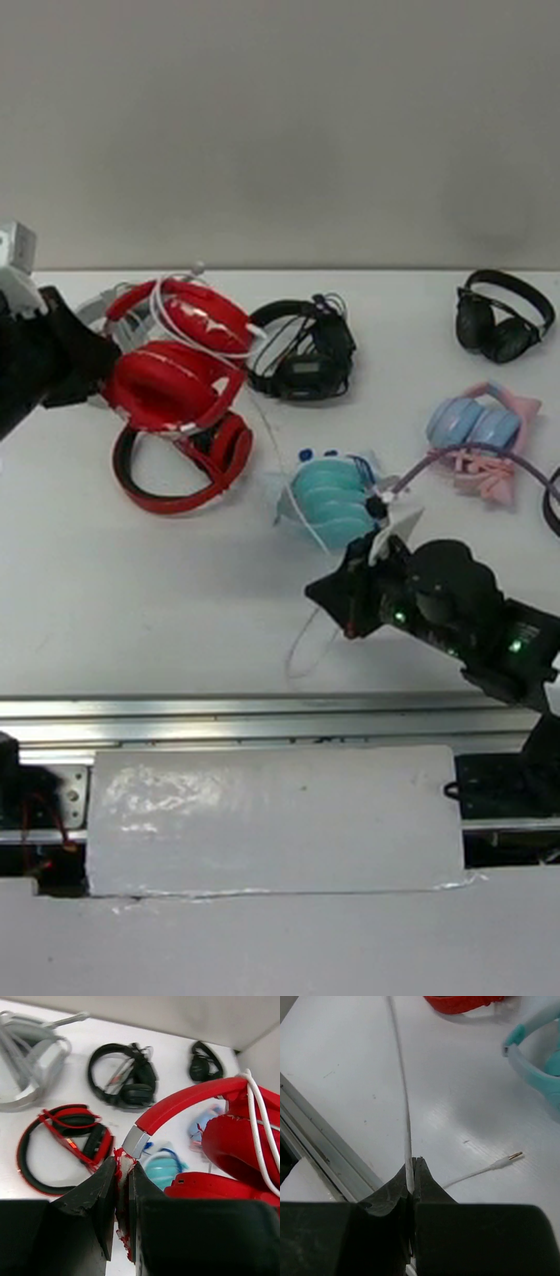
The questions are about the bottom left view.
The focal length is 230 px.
dist the earcup near (228, 1139) to pixel (98, 1199) (cm)? Just the number.
Answer:
9.1
Need to know if pixel (84, 1166) is further from the camera than the earcup near (228, 1139). Write 1 for yes and 0 for no.
Answer:
1
What distance separates pixel (29, 1031) from pixel (103, 1173) (cm)? Just the number.
Answer:
41.5
